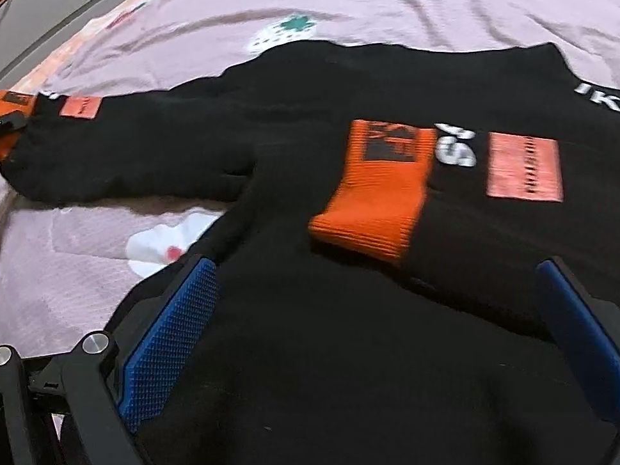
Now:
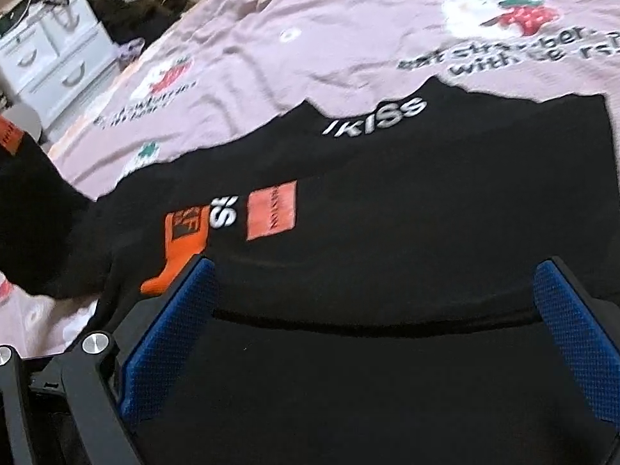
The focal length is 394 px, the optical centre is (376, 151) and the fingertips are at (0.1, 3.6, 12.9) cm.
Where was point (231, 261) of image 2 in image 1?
[462, 215]
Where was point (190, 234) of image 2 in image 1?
[400, 161]
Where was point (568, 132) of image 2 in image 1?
out of view
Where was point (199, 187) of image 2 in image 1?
[404, 98]
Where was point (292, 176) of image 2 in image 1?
[544, 132]
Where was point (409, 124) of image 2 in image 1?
out of view
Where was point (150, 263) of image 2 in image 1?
[324, 181]
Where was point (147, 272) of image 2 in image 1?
[320, 194]
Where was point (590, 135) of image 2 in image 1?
out of view
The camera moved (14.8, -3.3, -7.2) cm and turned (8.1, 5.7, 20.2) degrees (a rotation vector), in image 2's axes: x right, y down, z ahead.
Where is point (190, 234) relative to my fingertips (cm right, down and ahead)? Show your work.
Match in image 1: (400, 161)
Lens distortion: too large to triangulate
Depth ≈ 28.9 cm
Right of the camera ≈ -15.0 cm
Down from the camera ≈ 6.7 cm
Offset = (right, down, depth) - fingertips = (-15.0, 6.7, 28.9) - (0.1, 3.6, 12.9) = (-15.1, 3.1, 16.0) cm
If I closed now, would that point be between the fingertips? no
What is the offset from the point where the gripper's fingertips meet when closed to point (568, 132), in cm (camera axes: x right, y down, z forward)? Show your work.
Match in image 1: out of view, so can't triangulate
Depth ≈ 24.7 cm
Right of the camera ≈ 13.2 cm
Down from the camera ≈ -1.4 cm
Offset = (right, down, depth) - fingertips = (13.2, -1.4, 24.7) - (0.1, 3.6, 12.9) = (13.1, -5.0, 11.8) cm
If I closed now, would that point be between the fingertips? no
